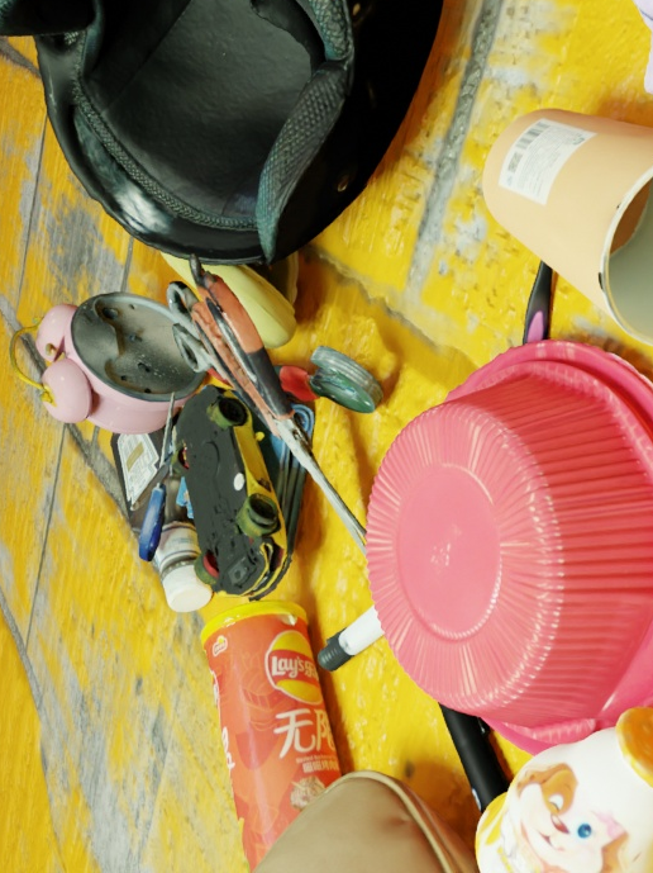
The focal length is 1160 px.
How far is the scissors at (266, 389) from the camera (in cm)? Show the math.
Edges: (209, 272), (361, 550)
Real span parallel to the image plane ≈ 19.0 cm
Span in pixels = sqrt((361 - 209)^2 + (550 - 272)^2) = 317 px
Distance from the camera = focal length * real span / span in pixels = 1160 * 19.0 / 317 = 69.5 cm
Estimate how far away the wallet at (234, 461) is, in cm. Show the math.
Edges: (207, 386), (290, 552)
Real span parallel to the image plane ≈ 13.2 cm
Span in pixels = sqrt((290 - 207)^2 + (552 - 386)^2) = 186 px
Distance from the camera = focal length * real span / span in pixels = 1160 * 13.2 / 186 = 82.3 cm
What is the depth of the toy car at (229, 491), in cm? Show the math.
Edges: (220, 389), (259, 598)
Real span parallel to the image plane ≈ 14.1 cm
Span in pixels = sqrt((259 - 220)^2 + (598 - 389)^2) = 213 px
Distance from the camera = focal length * real span / span in pixels = 1160 * 14.1 / 213 = 76.8 cm
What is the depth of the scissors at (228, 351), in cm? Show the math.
Edges: (201, 277), (278, 436)
Real span parallel to the image plane ≈ 12.3 cm
Span in pixels = sqrt((278 - 201)^2 + (436 - 277)^2) = 177 px
Distance from the camera = focal length * real span / span in pixels = 1160 * 12.3 / 177 = 80.6 cm
